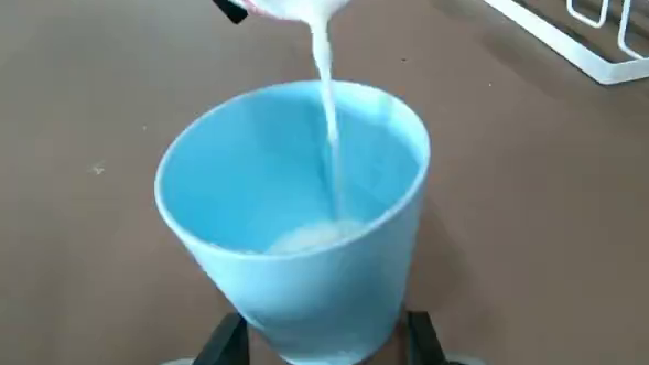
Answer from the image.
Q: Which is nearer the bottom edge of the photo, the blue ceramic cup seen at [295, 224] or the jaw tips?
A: the jaw tips
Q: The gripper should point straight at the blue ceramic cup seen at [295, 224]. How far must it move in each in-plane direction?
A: left by 1.5 cm and up by 3.3 cm
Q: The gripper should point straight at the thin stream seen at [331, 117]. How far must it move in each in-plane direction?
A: right by 0.1 cm and up by 7.5 cm
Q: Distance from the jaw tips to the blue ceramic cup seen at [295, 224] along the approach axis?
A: approx. 2.2 cm
